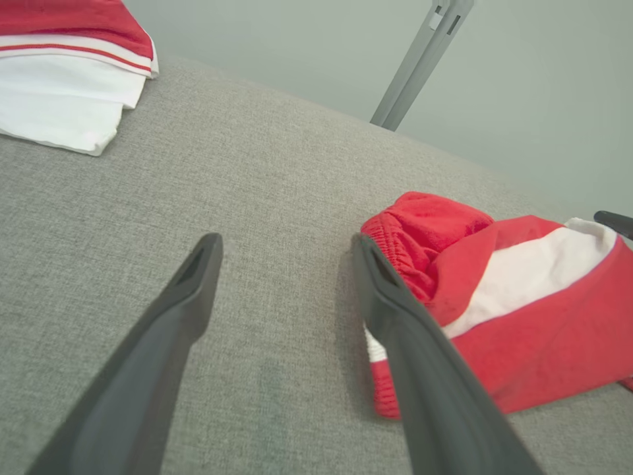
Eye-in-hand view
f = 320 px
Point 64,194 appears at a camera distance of 153 mm.
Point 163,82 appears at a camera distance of 265 mm.
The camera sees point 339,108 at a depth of 638 mm.
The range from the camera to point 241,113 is 280 mm.
